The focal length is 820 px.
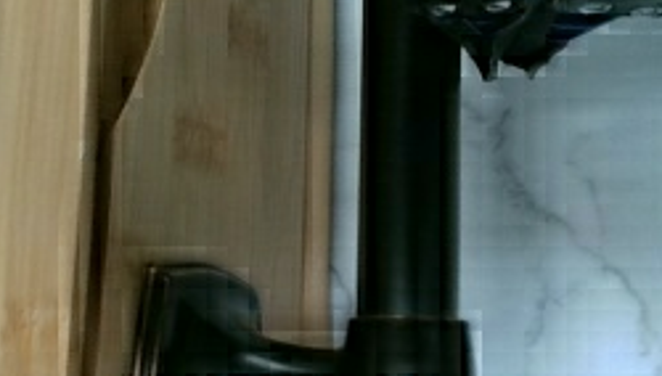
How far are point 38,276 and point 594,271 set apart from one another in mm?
144

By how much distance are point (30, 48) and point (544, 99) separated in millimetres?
142

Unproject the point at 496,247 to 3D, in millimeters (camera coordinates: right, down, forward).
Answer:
(46, 17, 227)

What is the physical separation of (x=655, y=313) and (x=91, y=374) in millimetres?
144

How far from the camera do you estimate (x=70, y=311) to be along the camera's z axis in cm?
13.1

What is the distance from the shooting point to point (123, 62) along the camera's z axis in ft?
0.480

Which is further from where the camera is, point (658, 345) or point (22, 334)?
point (658, 345)

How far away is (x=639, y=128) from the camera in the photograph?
0.220 metres

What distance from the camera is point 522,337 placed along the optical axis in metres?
0.219

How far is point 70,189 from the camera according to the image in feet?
0.443

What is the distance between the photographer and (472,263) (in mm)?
228

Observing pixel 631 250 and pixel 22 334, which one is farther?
pixel 631 250

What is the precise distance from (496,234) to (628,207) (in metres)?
0.035

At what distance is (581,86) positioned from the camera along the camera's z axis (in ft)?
0.747

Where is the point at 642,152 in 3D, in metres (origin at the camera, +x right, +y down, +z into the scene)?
(0.083, -0.009, 0.218)

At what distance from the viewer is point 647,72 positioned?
8.72 inches

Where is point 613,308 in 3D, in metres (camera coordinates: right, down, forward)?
(0.074, 0.032, 0.213)

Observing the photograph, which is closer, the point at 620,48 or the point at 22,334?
the point at 22,334

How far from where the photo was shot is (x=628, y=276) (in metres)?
0.213

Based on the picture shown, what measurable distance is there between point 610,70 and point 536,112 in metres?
0.022

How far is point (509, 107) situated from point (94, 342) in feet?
0.469
